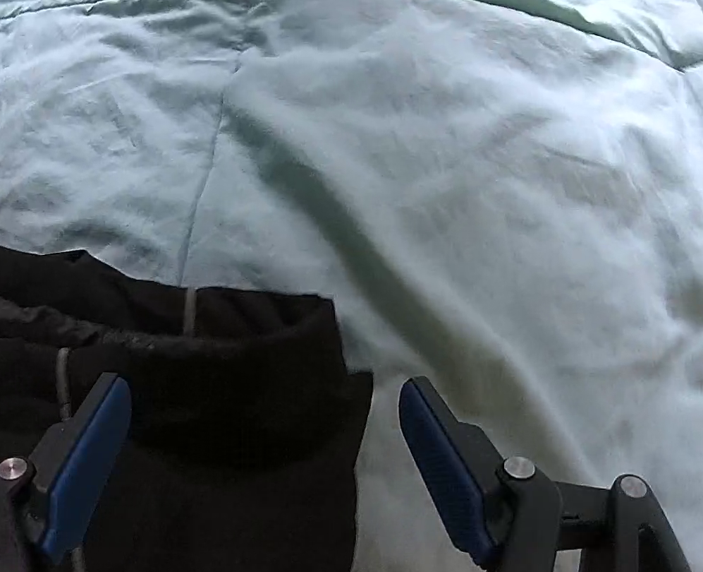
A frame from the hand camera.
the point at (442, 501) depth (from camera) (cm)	8.7
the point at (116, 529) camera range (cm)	12.7
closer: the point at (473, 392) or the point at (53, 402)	point at (53, 402)
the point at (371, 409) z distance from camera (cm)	17.9
